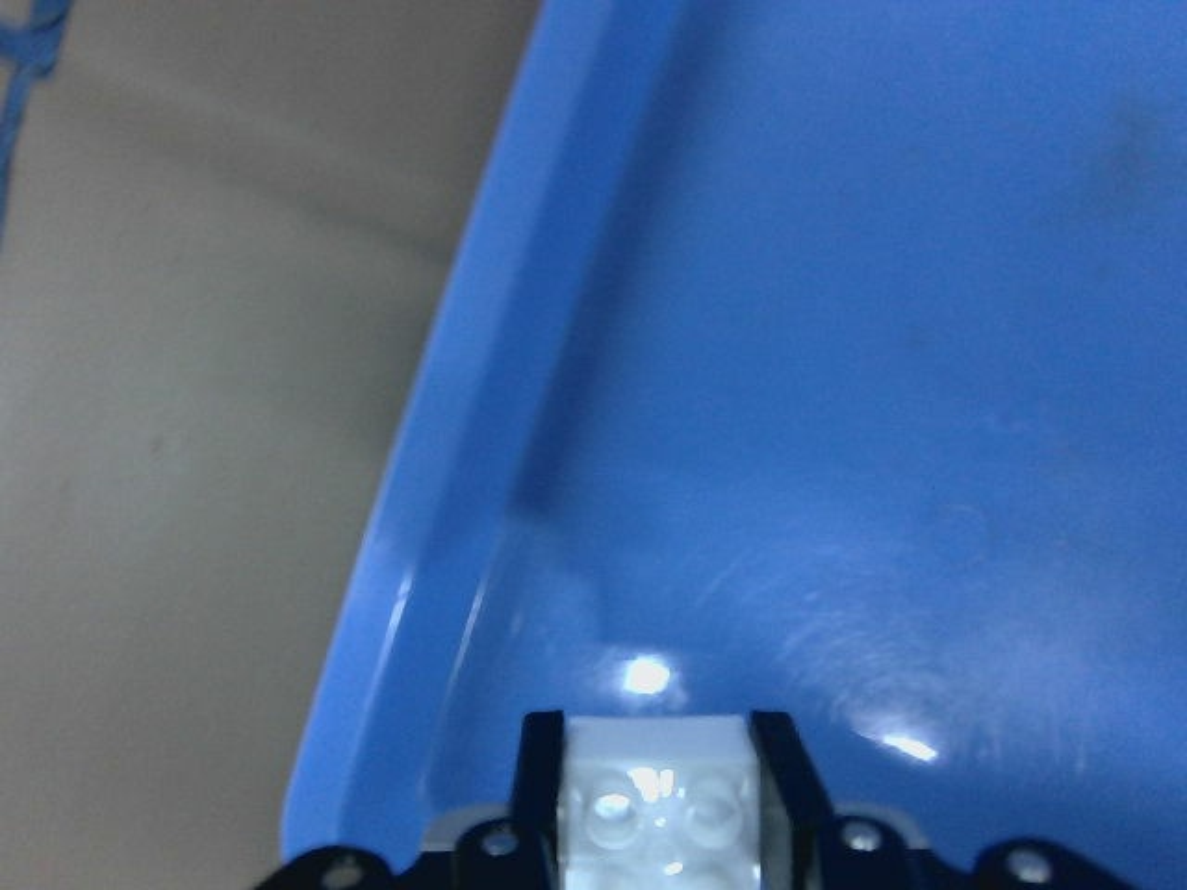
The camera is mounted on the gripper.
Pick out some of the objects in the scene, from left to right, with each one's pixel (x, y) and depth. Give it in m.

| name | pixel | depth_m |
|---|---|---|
| blue strap | [30, 50] | 0.181 |
| blue plastic tray | [824, 364] | 0.183 |

